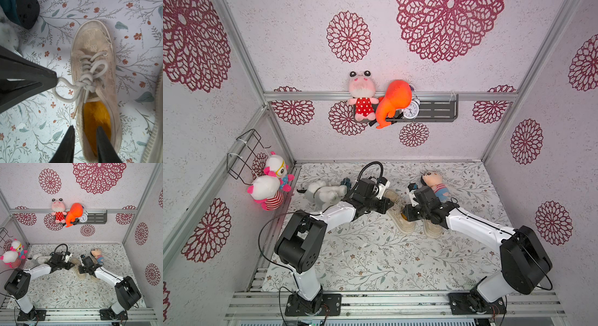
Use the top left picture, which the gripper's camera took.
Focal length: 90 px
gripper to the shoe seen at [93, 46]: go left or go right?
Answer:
That's right.
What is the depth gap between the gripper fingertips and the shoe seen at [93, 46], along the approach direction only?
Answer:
13.1cm forward.
